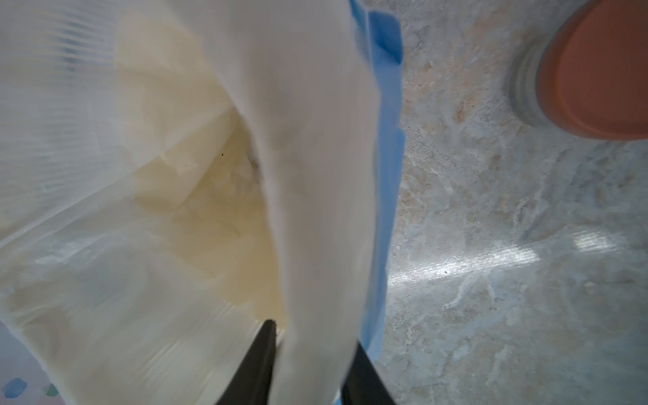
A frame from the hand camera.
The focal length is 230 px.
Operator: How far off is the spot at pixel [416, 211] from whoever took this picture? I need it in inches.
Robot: Estimated at 12.1 inches.
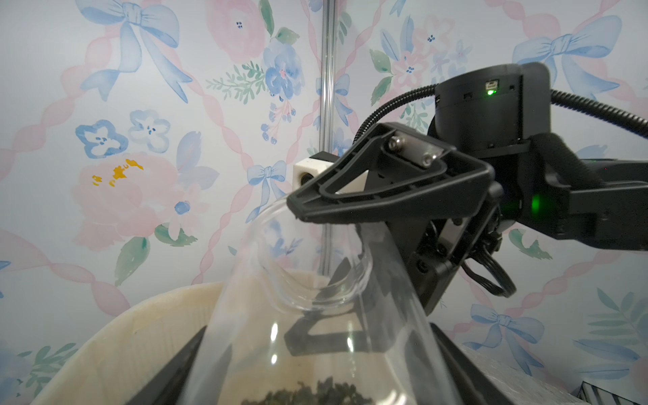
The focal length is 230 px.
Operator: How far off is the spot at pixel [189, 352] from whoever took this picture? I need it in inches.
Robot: Estimated at 2.9 inches.
